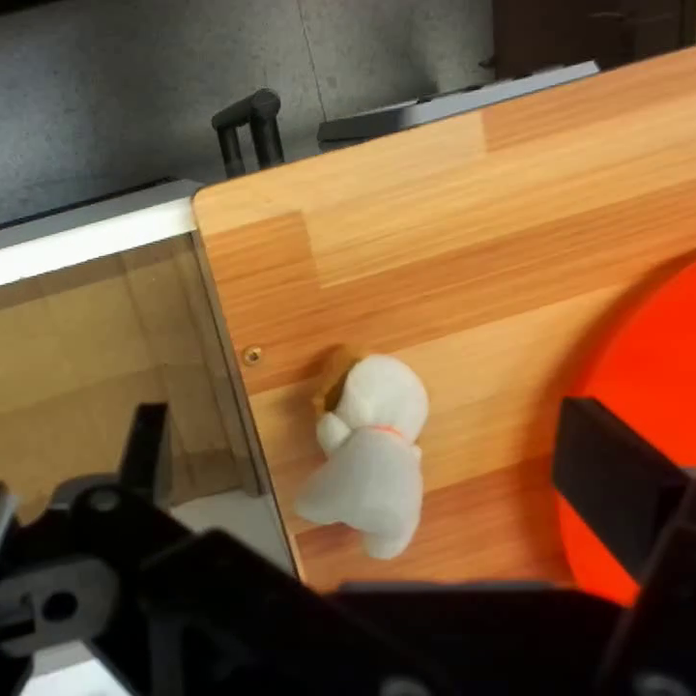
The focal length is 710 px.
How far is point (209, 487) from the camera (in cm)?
38.0
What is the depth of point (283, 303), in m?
0.26
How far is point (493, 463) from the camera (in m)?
0.28
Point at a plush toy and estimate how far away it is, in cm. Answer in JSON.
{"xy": [363, 489], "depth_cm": 22.0}
